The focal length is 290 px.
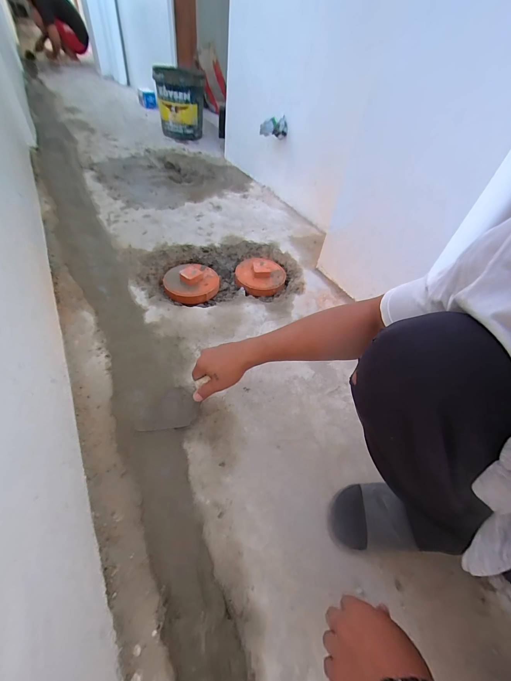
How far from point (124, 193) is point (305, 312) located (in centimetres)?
96.3

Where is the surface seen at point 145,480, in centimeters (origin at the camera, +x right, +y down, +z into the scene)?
(-19.5, 24.8, 50.7)

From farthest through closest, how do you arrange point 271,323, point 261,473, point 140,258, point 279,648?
point 140,258 → point 271,323 → point 261,473 → point 279,648

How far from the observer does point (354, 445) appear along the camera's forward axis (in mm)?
581

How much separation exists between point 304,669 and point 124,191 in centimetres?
149.8

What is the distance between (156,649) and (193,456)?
0.825 feet

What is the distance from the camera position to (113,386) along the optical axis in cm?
62.4

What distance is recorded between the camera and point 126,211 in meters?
1.135

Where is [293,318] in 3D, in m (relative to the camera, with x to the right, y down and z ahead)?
(0.108, -0.062, 0.815)

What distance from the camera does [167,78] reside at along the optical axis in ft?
5.235

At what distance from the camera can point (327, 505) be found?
0.500 meters

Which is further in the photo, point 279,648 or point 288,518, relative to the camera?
point 288,518

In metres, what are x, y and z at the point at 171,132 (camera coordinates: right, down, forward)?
(-0.513, -1.274, 1.753)

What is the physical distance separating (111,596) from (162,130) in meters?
2.271

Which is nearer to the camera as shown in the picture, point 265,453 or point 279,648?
point 279,648

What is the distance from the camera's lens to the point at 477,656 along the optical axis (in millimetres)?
394

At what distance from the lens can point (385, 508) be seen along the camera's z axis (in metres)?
0.472

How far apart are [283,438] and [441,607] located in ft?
1.104

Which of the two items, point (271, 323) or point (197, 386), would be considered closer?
point (197, 386)

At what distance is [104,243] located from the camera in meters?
0.989

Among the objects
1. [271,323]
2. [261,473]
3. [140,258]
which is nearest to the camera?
[261,473]

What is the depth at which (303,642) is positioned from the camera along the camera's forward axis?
0.398m

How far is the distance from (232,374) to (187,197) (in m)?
1.054
